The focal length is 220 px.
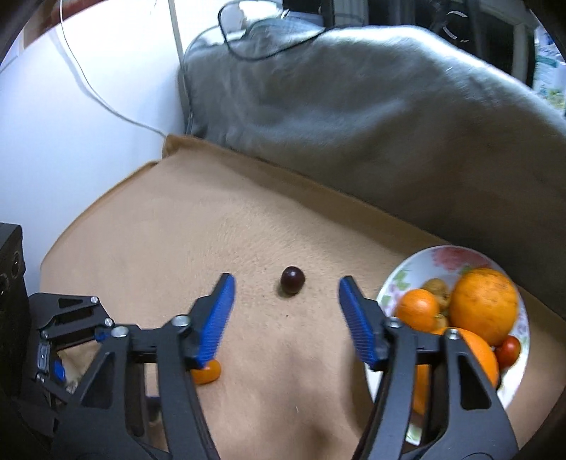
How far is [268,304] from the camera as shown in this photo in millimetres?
180

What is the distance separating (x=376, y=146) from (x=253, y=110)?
15.8 centimetres

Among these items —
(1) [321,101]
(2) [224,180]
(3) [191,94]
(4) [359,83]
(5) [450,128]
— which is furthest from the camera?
(3) [191,94]

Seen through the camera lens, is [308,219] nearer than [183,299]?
No

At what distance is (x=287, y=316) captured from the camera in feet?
0.560

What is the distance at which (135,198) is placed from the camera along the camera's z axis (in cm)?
30.7

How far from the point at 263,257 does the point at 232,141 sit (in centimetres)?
20.6

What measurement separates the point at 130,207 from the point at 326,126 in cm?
31.7

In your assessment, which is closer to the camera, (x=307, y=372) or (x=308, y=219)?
(x=307, y=372)

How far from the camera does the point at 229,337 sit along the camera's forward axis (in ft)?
0.528

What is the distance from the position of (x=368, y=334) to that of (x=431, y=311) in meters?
0.084

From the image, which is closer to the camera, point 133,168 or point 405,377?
point 405,377

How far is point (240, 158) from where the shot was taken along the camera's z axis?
322 millimetres

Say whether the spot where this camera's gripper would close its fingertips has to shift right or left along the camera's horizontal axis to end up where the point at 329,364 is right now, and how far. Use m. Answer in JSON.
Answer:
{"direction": "right", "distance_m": 0.033}

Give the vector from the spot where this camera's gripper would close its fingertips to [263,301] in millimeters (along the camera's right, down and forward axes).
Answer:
(-19, 31, 53)

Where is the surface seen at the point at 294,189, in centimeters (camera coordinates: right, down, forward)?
(1.3, -4.5, 27.2)

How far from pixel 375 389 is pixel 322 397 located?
0.043 m

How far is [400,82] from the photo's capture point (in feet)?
0.409

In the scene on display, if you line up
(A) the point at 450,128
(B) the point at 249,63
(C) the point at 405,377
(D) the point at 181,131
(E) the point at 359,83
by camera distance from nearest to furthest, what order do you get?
(C) the point at 405,377, (A) the point at 450,128, (E) the point at 359,83, (B) the point at 249,63, (D) the point at 181,131

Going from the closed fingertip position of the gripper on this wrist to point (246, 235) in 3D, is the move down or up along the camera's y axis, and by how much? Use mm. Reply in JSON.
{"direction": "up", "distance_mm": 25}

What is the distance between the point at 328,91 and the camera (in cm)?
17.4

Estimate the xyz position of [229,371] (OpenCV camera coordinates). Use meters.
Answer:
(-0.044, 0.116, 0.140)

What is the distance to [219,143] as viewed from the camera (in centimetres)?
35.0

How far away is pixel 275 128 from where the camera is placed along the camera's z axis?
23.3 cm

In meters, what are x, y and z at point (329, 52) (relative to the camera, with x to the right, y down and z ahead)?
(0.042, -0.158, 0.151)

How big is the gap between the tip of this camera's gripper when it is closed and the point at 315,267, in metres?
0.076

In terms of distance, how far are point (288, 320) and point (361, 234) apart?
4.47 inches
